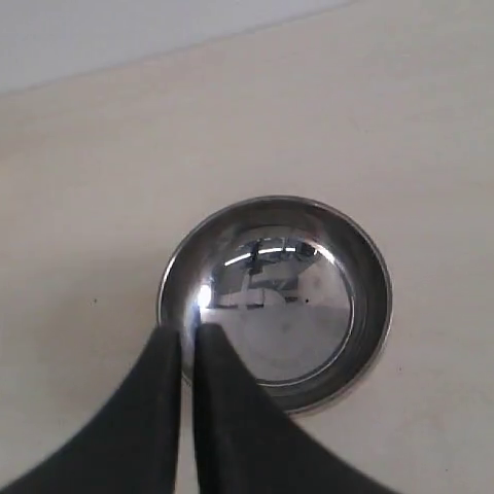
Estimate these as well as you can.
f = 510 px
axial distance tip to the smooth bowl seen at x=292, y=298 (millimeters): 198
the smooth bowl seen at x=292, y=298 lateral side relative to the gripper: right
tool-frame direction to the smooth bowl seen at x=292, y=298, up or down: down
